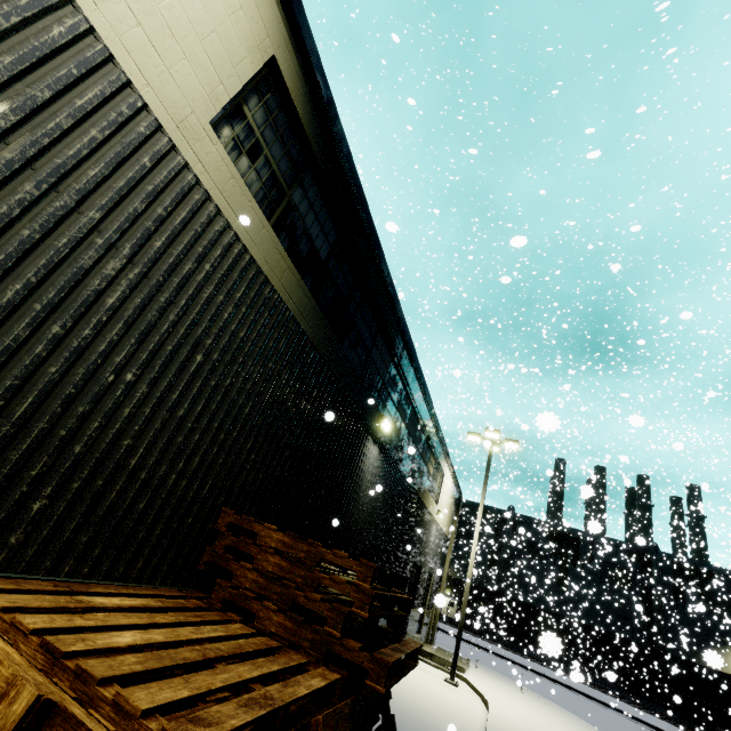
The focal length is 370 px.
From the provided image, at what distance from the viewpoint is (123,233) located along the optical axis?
2982mm

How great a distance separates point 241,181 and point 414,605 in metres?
15.8

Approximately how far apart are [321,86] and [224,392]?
4.26 meters

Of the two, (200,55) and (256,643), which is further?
(200,55)

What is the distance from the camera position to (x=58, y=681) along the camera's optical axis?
1.77 meters

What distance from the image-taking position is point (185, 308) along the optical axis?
3.58 meters

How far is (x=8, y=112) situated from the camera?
7.49 feet

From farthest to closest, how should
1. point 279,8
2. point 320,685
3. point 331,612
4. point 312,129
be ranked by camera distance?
point 312,129 > point 279,8 > point 331,612 > point 320,685

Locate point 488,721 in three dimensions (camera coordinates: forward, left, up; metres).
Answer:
(9.91, -3.33, -9.65)

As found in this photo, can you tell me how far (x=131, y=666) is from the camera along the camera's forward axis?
1939mm

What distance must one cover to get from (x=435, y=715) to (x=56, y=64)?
13.9 metres

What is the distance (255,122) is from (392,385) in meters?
6.59

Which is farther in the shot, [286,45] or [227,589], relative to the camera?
[286,45]

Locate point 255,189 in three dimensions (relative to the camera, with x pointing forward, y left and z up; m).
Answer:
(4.43, 1.33, 2.14)

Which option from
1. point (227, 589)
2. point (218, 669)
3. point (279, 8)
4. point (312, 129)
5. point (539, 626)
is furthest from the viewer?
point (539, 626)

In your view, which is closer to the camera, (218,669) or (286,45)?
(218,669)

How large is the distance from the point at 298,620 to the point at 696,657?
201 ft

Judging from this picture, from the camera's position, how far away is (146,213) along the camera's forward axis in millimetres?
3131

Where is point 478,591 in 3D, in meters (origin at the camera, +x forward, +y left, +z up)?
(50.28, -15.48, -31.03)

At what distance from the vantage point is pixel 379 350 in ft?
28.0

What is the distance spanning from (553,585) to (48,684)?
60088 mm

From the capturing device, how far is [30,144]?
2393 millimetres

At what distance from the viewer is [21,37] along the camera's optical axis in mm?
2295
